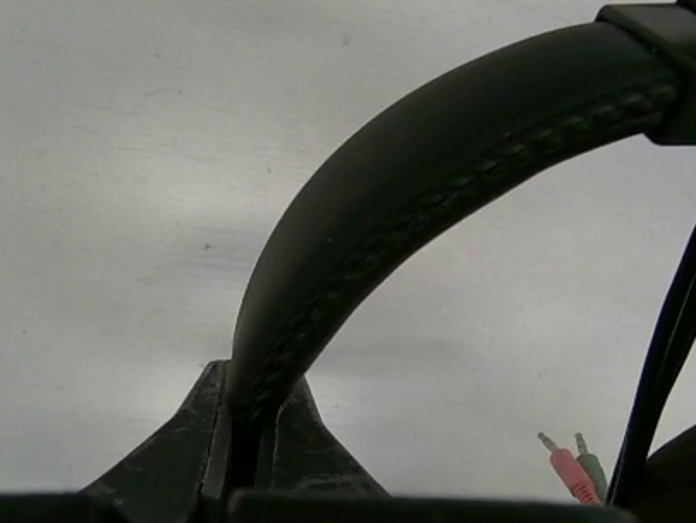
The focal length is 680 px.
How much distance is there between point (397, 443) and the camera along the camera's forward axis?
0.338 metres

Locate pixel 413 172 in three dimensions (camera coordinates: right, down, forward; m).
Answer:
(0.009, -0.012, 0.095)

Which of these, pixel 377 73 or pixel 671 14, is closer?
pixel 671 14

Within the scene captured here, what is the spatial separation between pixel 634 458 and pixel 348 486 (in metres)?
0.117

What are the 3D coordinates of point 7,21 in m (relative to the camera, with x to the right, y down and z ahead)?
(-0.144, -0.102, 0.278)

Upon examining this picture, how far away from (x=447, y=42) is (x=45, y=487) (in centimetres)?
28.3

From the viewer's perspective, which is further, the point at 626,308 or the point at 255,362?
the point at 626,308

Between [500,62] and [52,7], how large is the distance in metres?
0.249

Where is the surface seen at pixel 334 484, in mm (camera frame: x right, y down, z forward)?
(-2, 27, 80)

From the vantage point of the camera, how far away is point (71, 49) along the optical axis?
0.286 m

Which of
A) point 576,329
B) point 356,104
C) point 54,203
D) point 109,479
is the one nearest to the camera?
point 109,479

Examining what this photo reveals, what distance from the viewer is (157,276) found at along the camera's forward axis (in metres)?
0.299

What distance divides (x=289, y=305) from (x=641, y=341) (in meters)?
0.331

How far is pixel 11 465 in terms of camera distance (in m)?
0.279

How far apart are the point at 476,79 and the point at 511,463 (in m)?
0.299

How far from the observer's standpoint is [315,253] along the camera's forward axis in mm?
100

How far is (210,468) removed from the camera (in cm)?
8.6

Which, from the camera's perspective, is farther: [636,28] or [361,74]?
[361,74]

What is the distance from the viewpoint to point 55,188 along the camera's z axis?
28.5cm

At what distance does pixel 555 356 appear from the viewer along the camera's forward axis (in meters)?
0.366

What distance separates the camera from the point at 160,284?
0.983ft

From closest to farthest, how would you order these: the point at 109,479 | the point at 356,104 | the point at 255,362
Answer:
1. the point at 109,479
2. the point at 255,362
3. the point at 356,104

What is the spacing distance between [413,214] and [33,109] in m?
0.244
